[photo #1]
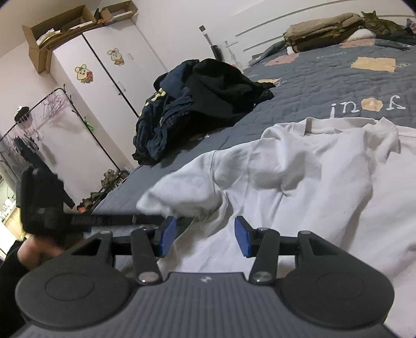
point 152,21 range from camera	178 cm
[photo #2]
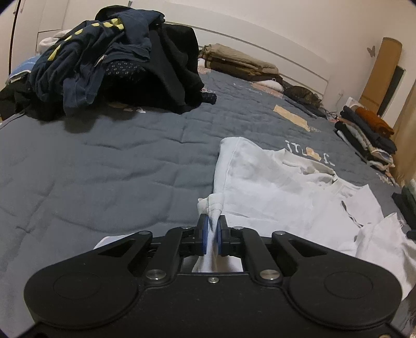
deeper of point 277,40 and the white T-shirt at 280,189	point 277,40
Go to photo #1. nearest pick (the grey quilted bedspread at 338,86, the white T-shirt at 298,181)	the white T-shirt
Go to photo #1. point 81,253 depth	7 cm
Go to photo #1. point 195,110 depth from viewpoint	57 cm
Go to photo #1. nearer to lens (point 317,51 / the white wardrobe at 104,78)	point 317,51
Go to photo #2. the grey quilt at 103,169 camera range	24 cm
